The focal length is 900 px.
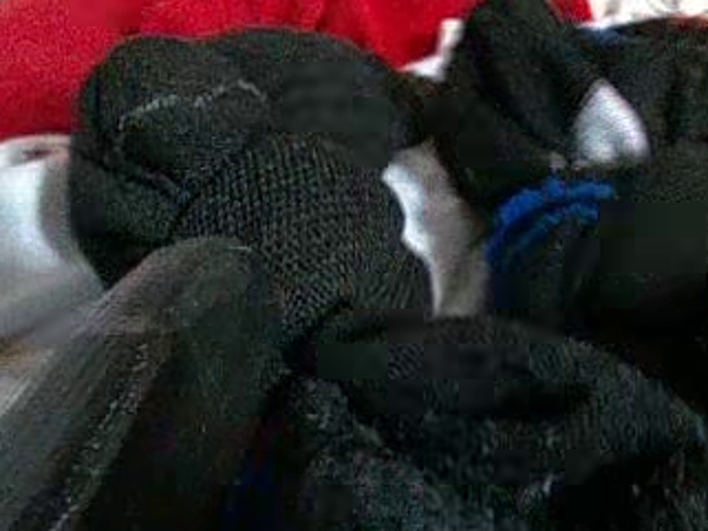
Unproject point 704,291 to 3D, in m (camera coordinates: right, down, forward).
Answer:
(0.043, 0.003, 0.105)

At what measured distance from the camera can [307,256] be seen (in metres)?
0.118

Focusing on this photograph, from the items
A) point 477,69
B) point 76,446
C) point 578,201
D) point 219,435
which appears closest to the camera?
point 76,446

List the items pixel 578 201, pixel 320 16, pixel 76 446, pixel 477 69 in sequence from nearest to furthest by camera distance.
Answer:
pixel 76 446 → pixel 578 201 → pixel 477 69 → pixel 320 16

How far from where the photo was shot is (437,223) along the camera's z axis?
138 mm

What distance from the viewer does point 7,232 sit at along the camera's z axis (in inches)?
6.14

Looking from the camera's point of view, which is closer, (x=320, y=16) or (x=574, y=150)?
(x=574, y=150)

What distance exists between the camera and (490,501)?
3.26 inches

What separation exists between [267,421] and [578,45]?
0.271ft

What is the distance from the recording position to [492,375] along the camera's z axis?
0.300ft

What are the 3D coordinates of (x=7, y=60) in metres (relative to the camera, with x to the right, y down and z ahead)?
(-0.080, -0.049, 0.221)

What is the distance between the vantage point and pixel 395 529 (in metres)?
0.080

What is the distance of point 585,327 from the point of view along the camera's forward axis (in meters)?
0.112

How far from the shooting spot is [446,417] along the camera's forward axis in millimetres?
89

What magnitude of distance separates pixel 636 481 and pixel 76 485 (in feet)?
0.177

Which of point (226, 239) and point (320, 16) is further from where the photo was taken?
point (320, 16)

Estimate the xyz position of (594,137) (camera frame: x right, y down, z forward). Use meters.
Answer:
(0.037, -0.020, 0.134)

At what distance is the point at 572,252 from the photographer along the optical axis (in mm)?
117

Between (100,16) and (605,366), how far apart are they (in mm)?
184

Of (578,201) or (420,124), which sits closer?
(578,201)

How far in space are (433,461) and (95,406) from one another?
0.033 meters
